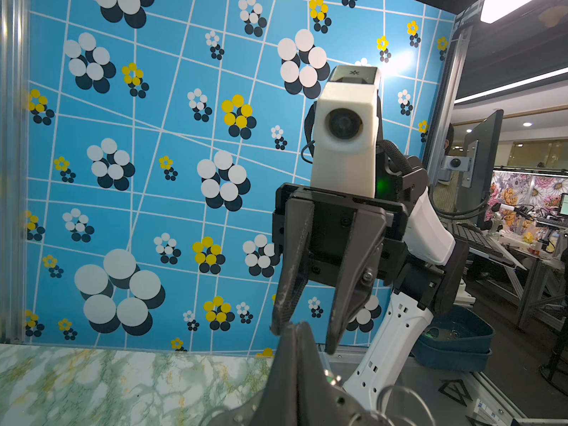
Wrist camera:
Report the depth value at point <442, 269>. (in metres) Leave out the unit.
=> 0.388
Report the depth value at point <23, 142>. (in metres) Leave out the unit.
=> 0.559
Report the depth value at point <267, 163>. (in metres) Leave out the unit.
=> 0.625
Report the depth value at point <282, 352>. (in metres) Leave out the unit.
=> 0.077
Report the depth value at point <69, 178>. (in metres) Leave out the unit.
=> 0.594
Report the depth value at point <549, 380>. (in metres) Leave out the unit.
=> 1.883
